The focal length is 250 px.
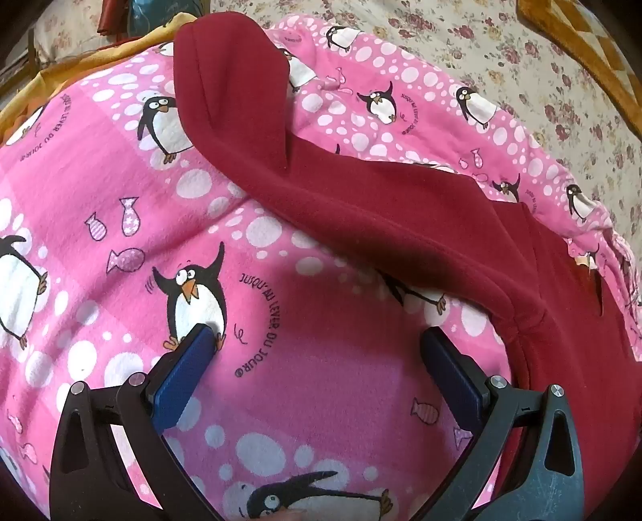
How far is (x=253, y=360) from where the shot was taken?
96 mm

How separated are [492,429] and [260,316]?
0.10 metres

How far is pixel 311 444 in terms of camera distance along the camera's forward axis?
7.2 cm

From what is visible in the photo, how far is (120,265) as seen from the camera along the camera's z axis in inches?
3.57

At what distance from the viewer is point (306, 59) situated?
0.21 metres

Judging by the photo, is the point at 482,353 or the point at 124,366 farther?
the point at 482,353

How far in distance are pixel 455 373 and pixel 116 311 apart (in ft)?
0.49

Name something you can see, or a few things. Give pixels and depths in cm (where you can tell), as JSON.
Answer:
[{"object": "pink penguin-print blanket", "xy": [100, 200]}, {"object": "dark red fleece garment", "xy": [401, 216], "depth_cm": 14.6}, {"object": "orange-yellow cloth", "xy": [581, 36]}]

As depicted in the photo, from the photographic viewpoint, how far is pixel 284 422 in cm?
7.8

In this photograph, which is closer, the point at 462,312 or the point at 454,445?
the point at 454,445

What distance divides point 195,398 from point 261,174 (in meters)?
0.10

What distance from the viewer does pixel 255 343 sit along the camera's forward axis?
101 mm

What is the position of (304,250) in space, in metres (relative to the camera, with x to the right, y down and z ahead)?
(-0.007, -0.007, 0.135)

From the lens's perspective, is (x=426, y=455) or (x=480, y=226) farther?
(x=480, y=226)

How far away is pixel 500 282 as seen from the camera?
0.10 m

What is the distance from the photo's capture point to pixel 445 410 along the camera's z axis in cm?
8.2

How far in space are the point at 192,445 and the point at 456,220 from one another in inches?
7.32

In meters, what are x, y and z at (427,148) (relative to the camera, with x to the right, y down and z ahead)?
(0.123, -0.129, 0.237)
